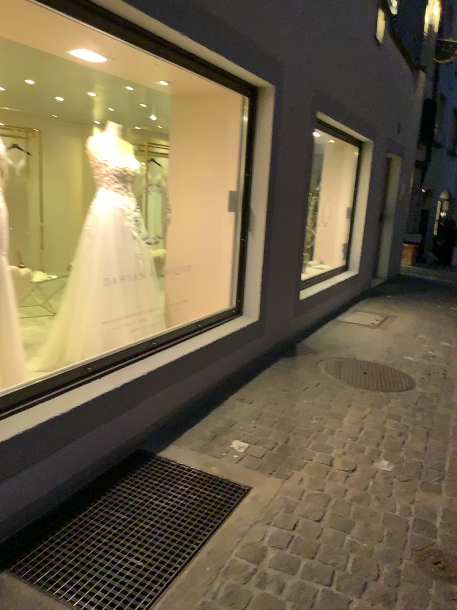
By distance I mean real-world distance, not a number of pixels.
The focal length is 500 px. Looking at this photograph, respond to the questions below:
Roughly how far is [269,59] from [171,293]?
1.84 meters

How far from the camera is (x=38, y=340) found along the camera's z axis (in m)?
3.79

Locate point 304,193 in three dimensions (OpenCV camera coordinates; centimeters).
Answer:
(66, -90, 433)

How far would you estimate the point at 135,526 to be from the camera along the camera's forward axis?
6.56ft

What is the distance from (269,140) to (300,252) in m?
1.10

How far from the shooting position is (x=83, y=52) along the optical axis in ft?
8.65

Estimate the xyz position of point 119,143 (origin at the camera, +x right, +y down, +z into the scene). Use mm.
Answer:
(-734, -1049, 3408)

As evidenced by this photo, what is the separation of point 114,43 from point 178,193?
1.59 metres

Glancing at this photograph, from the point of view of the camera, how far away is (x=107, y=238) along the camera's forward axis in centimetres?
345

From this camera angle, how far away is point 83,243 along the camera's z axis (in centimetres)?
348

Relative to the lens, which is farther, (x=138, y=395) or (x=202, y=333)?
(x=202, y=333)

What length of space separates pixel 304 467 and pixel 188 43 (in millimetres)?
2236

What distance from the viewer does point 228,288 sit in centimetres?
397

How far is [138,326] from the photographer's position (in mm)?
3492

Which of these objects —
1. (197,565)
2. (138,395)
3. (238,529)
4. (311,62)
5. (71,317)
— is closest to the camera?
(197,565)

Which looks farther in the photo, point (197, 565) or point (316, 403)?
point (316, 403)

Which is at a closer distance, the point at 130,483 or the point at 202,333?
the point at 130,483

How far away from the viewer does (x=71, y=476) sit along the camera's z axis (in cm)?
220

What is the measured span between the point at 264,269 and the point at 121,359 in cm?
158

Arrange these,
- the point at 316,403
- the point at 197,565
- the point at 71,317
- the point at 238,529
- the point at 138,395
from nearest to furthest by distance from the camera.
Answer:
the point at 197,565 < the point at 238,529 < the point at 138,395 < the point at 316,403 < the point at 71,317

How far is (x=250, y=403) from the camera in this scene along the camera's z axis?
10.6 feet

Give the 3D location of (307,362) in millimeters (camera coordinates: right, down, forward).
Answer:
(640, 514, 4062)

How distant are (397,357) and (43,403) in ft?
10.3
